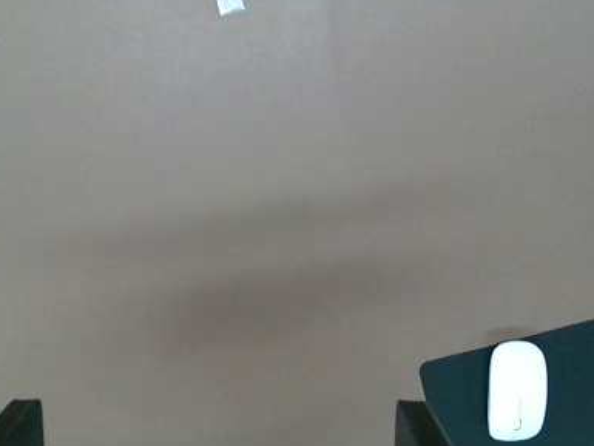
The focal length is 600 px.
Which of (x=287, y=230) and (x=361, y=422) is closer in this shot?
(x=287, y=230)

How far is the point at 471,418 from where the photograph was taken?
26.07 inches

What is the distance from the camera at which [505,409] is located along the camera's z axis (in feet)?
2.118

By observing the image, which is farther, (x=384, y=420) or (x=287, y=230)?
(x=384, y=420)

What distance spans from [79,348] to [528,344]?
0.465 meters

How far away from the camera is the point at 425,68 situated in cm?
57.4

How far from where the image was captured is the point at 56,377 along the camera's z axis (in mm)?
627

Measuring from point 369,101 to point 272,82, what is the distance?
96 millimetres

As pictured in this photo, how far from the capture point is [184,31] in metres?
0.555

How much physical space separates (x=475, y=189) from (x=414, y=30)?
16.8 centimetres

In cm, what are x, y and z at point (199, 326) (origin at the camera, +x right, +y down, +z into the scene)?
(-10.1, 10.7, 62.2)

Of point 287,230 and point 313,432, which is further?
point 313,432

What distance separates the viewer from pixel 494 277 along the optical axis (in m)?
0.627

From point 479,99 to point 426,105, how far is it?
51mm

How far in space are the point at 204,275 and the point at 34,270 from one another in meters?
0.174

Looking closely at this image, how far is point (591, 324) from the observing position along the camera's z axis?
643 mm

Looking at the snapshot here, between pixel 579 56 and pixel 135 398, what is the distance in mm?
566

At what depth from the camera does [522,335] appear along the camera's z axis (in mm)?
644

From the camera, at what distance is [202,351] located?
0.629 m

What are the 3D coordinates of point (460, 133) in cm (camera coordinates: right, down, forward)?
(15.9, -8.8, 59.1)

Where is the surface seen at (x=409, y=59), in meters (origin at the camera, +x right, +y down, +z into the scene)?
(0.107, -0.157, 0.572)
